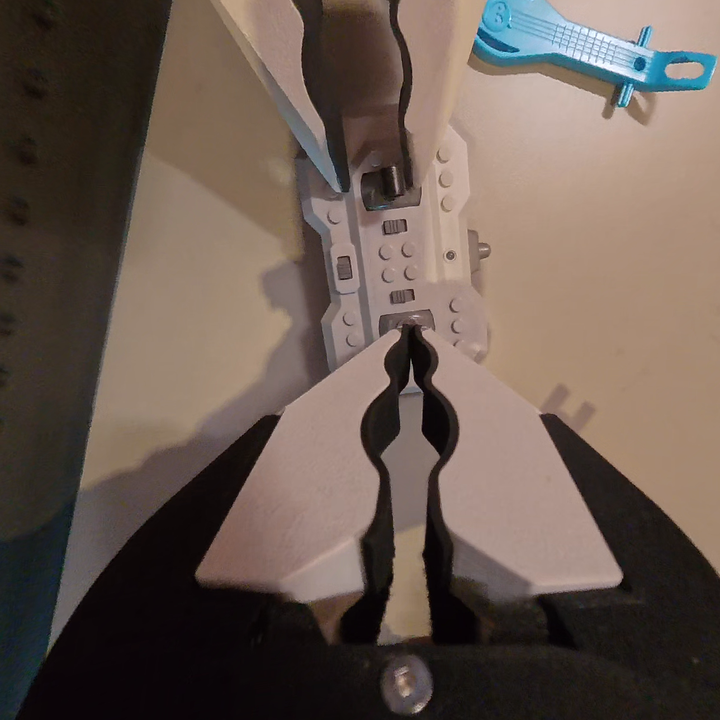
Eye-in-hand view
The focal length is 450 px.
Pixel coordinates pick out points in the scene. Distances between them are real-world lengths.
point (x=436, y=625) to point (x=617, y=520) straight line	0.214 m
point (x=592, y=549) to point (x=605, y=54) straight line	0.189 m
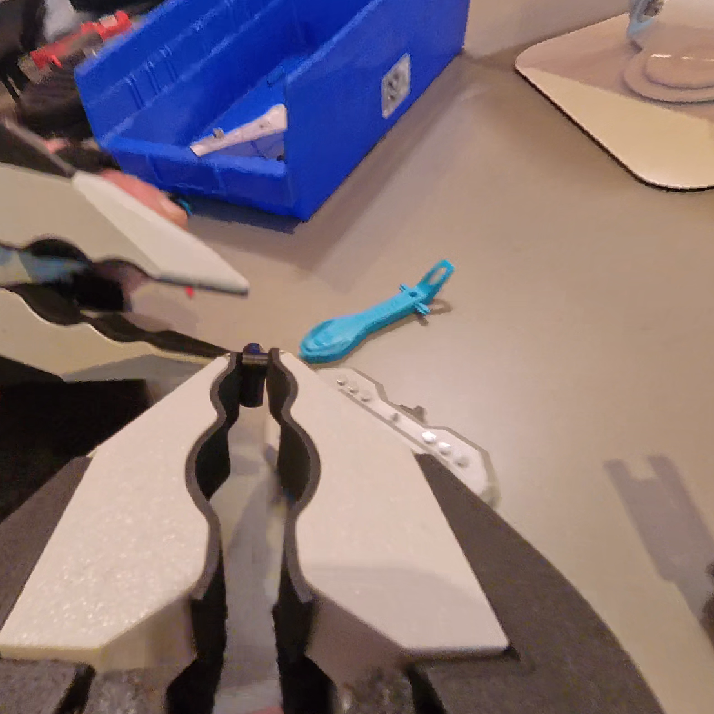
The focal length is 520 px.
point (x=186, y=57) to point (x=292, y=561) straight line	0.530 m
point (x=379, y=59) to point (x=231, y=584) straight line	0.363 m
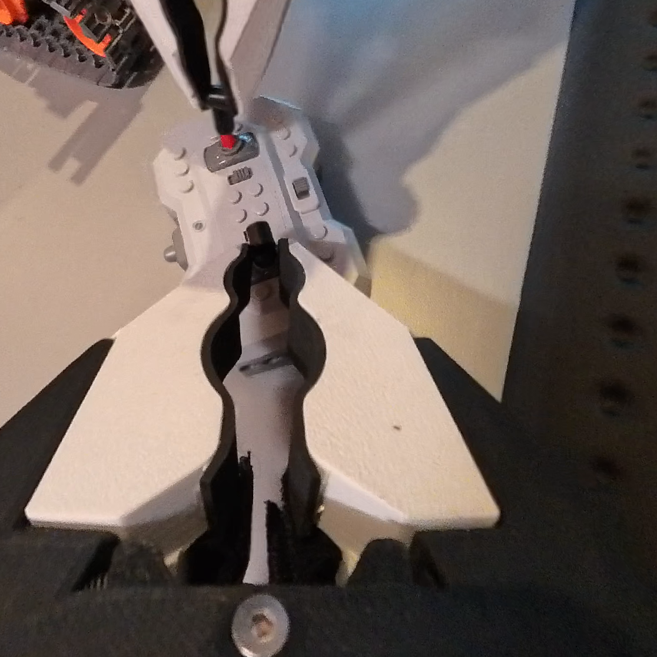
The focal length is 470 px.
point (x=244, y=398) to point (x=626, y=388) straight line	0.122 m
point (x=234, y=293) to point (x=80, y=103) straight line	0.196 m
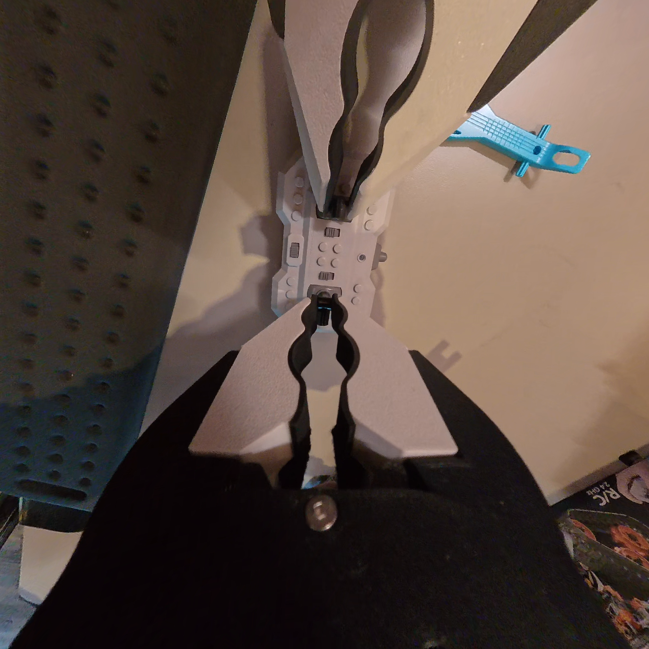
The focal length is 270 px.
point (x=457, y=355) to point (x=537, y=457) straight line	0.165 m
point (x=510, y=193) to point (x=628, y=341) straight line	0.175 m
